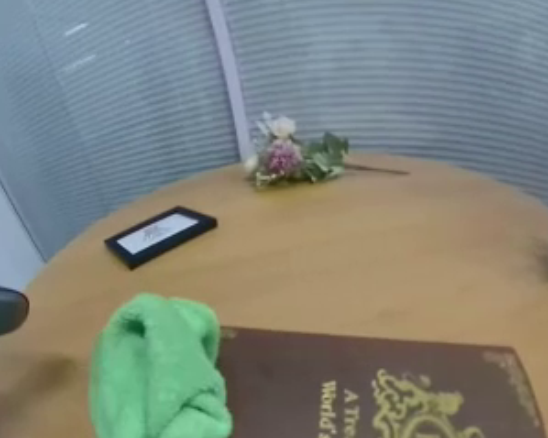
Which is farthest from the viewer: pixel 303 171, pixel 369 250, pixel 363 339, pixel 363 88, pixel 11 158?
pixel 11 158

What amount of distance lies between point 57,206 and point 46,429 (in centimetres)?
110.2

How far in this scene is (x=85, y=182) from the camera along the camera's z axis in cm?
88.9

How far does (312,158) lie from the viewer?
58.5cm

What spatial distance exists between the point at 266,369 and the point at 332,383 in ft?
0.123

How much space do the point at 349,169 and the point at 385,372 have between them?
0.540m

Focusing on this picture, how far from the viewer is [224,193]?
0.573m

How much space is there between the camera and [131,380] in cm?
7.7

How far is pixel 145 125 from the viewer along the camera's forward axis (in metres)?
0.816

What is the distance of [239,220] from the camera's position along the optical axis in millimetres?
443

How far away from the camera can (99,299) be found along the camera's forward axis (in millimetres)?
272

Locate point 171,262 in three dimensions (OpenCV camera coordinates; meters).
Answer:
(-0.129, 0.053, 0.340)

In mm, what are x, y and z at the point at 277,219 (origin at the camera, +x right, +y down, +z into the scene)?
(6, 0, 441)

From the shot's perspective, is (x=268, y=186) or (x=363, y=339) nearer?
(x=363, y=339)

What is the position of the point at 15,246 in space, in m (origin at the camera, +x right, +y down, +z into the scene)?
(-1.232, 0.046, 0.976)

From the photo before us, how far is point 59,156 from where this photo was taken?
847 mm

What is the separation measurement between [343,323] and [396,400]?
0.364ft

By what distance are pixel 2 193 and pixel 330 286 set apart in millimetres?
1393

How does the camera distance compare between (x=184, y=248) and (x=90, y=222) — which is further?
(x=90, y=222)

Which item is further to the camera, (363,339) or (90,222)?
(90,222)

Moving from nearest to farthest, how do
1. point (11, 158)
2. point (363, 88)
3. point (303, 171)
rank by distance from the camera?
point (303, 171)
point (363, 88)
point (11, 158)

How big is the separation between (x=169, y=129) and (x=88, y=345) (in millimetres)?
746

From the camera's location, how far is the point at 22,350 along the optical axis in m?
0.189
